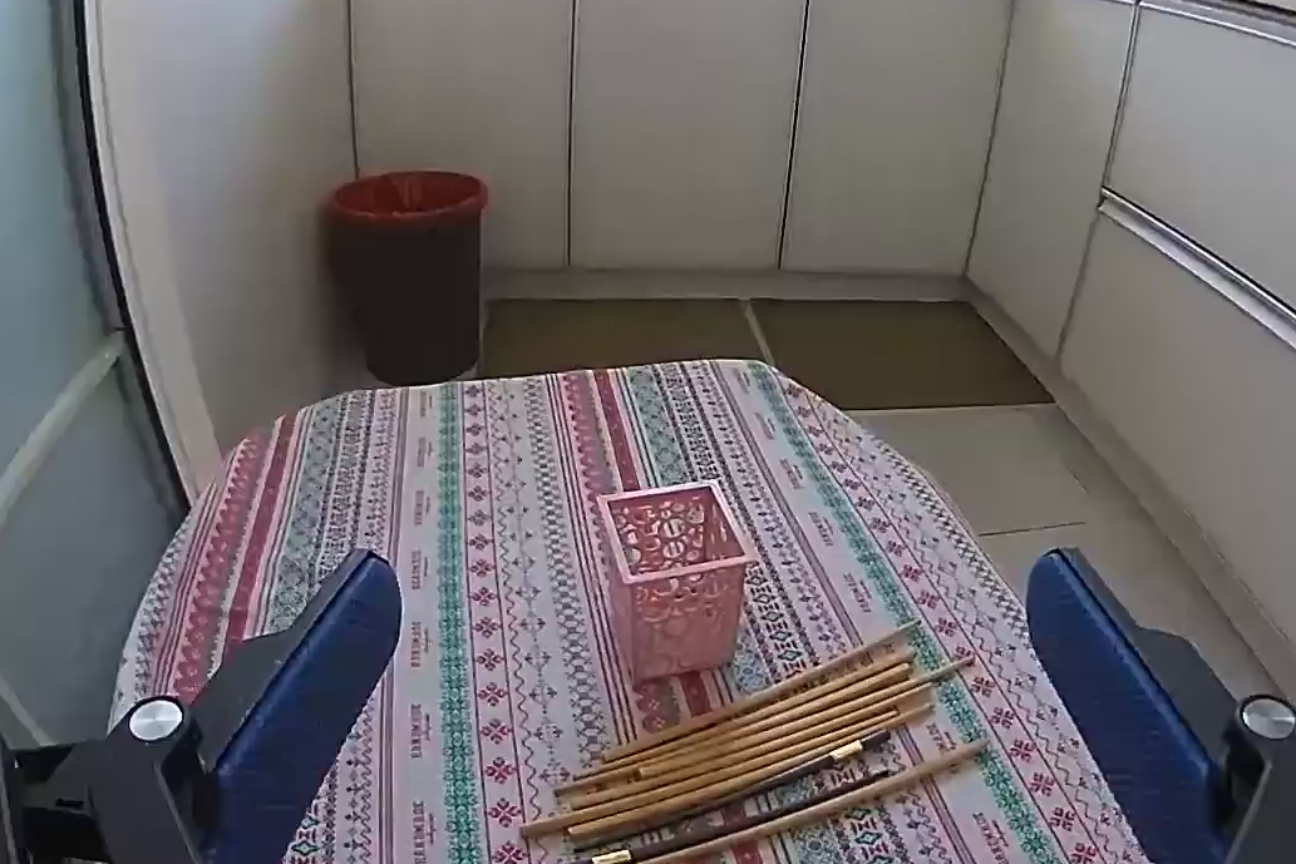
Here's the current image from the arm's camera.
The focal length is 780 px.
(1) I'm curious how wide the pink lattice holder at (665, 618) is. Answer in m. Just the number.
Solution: 0.076
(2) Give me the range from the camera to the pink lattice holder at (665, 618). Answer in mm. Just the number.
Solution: 428
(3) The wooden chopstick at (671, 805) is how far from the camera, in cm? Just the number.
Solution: 37.0
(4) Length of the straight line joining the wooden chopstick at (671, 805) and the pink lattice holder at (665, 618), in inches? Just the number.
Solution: 4.3
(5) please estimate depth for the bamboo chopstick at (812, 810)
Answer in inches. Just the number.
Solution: 14.6
